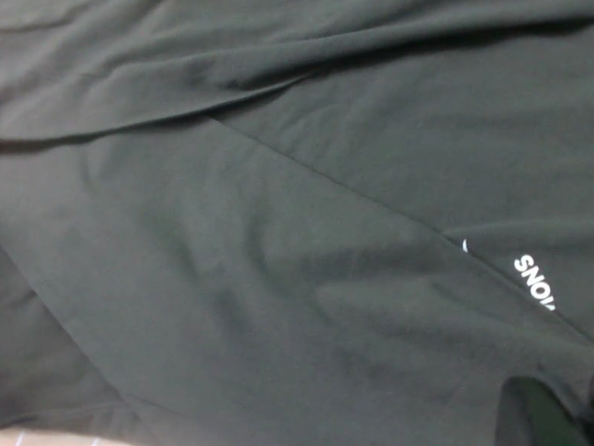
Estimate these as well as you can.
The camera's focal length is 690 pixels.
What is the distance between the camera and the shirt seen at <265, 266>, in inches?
16 inches.
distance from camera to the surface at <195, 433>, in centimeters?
38 centimeters.
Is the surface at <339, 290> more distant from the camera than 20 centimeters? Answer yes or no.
Yes.
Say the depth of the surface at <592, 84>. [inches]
15 inches.
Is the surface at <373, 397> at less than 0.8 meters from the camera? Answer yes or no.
Yes.
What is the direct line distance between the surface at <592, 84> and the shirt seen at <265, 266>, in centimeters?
21 centimeters.
